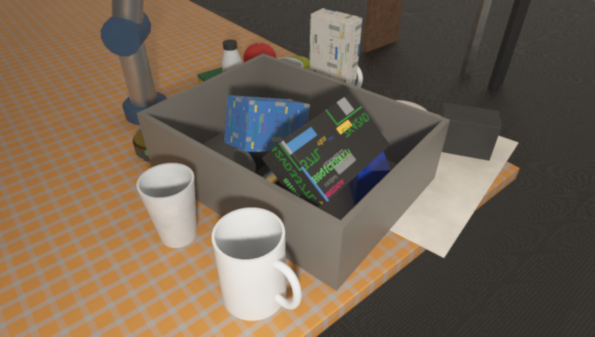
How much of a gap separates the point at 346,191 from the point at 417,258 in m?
1.079

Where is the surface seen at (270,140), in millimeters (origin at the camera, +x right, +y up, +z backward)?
(-42, 43, -656)

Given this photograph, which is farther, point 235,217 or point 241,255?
point 241,255

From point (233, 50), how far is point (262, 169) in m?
0.286

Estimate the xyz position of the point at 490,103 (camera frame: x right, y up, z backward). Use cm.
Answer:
(119.4, 40.1, -261.2)

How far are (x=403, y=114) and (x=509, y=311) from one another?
3.706 ft

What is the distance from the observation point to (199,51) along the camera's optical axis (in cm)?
116.8

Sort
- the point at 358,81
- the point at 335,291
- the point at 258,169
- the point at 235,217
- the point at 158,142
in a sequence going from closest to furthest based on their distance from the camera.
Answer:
the point at 235,217, the point at 335,291, the point at 158,142, the point at 258,169, the point at 358,81

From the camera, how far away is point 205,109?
78.5 centimetres

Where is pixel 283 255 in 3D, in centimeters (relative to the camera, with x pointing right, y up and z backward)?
(-1.6, -10.2, -49.8)

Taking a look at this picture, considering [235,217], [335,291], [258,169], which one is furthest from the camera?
[258,169]

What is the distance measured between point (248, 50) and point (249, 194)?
53.7cm

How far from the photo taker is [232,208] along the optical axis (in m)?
0.631

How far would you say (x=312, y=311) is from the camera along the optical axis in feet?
1.767

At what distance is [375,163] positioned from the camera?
655 millimetres

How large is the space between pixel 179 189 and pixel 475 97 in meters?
2.474

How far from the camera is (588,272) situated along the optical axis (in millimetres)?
1617

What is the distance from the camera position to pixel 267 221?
52.6cm

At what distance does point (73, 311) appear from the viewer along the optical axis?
53.8 cm

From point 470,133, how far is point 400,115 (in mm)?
147

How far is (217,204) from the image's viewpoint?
0.658m

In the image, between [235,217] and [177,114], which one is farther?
[177,114]
